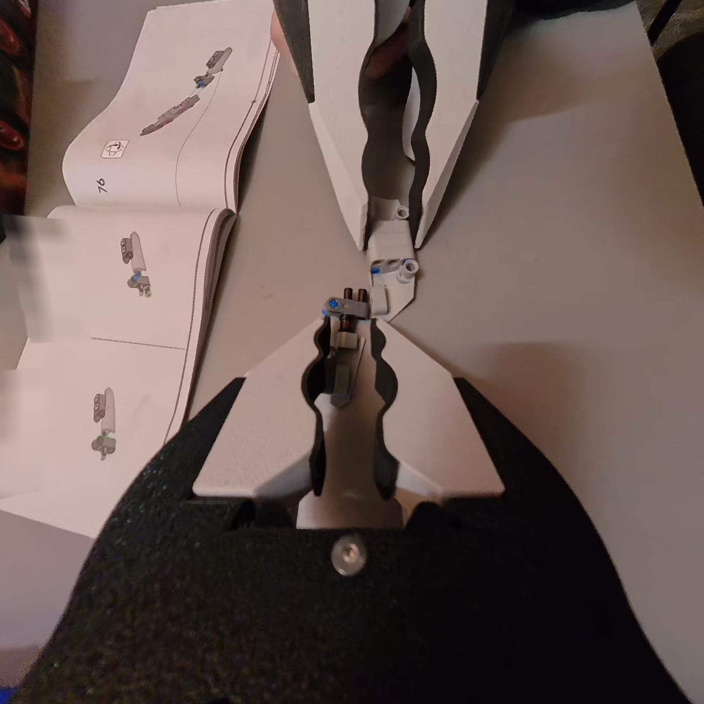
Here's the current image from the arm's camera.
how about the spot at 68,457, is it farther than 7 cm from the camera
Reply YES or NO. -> YES.
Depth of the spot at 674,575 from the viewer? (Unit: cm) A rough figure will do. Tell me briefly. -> Looking through the camera, the spot at 674,575 is about 12 cm away.
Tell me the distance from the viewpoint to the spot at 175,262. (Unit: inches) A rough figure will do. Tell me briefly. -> Looking through the camera, the spot at 175,262 is about 7 in away.
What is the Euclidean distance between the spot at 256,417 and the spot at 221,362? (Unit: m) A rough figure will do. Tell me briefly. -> Going straight from the spot at 256,417 to the spot at 221,362 covers 0.10 m.
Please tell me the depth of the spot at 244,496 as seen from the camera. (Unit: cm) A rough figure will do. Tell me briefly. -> The estimated depth of the spot at 244,496 from the camera is 6 cm.
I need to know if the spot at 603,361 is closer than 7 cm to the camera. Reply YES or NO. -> NO.
